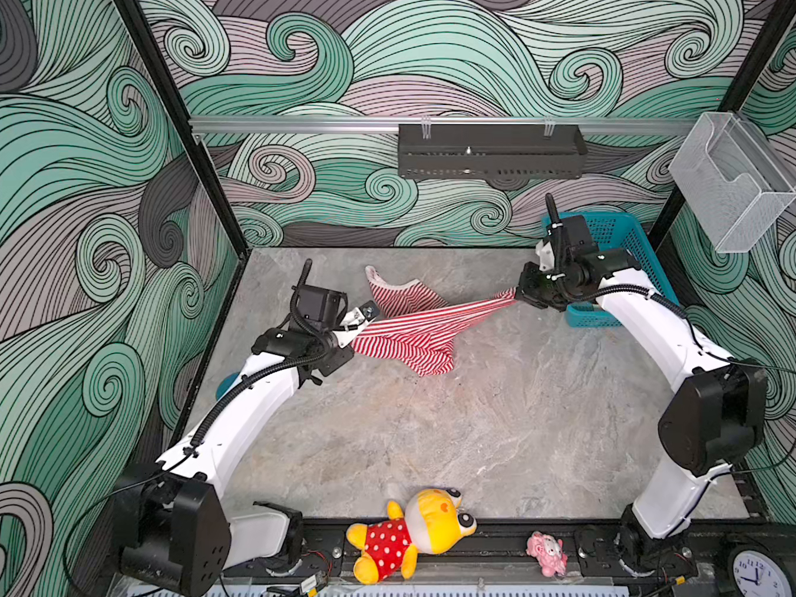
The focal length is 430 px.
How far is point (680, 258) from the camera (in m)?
1.140
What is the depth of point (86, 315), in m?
0.711
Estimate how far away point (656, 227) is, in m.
1.195
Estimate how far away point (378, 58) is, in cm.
87.7
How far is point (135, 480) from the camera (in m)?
0.403
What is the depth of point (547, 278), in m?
0.753
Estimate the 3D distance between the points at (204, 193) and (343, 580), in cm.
91.6
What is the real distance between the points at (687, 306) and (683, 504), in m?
0.678
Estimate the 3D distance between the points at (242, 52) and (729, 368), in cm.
97.7
